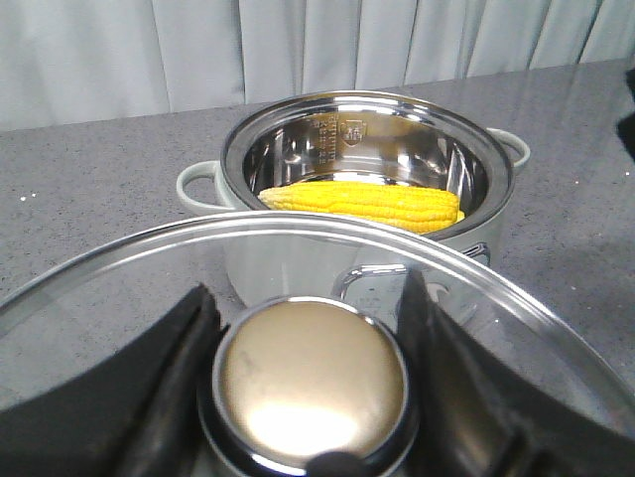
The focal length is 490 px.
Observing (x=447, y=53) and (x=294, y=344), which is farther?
(x=447, y=53)

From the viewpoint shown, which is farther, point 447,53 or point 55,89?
point 447,53

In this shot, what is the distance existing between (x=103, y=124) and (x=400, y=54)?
1.579 ft

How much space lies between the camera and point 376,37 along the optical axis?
2.571 ft

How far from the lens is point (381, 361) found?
3.82 inches

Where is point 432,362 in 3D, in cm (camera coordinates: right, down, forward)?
(2.3, 2.9, 9.7)

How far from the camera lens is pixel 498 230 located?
0.355 metres

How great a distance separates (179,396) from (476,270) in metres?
0.121

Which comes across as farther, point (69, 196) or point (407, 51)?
point (407, 51)

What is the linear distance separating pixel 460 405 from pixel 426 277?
101 mm

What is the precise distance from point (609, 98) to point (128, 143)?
2.533 feet

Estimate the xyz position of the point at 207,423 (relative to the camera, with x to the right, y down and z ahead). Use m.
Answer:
(-0.020, 0.038, 0.090)

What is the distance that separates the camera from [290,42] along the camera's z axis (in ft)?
2.423

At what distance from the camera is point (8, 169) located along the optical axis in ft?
2.001

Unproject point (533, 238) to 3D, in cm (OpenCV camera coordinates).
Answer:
(23.1, 2.3, 52.7)

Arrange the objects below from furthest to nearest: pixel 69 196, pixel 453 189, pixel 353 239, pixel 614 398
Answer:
pixel 69 196 > pixel 453 189 > pixel 353 239 > pixel 614 398

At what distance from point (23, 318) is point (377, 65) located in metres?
0.742

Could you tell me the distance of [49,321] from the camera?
0.172m

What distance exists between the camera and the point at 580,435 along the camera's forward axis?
0.067m

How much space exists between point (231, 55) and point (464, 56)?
41.7cm

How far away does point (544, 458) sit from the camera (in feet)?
0.209

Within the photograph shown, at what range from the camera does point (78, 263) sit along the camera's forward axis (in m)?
0.168

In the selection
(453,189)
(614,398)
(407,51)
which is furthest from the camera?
(407,51)
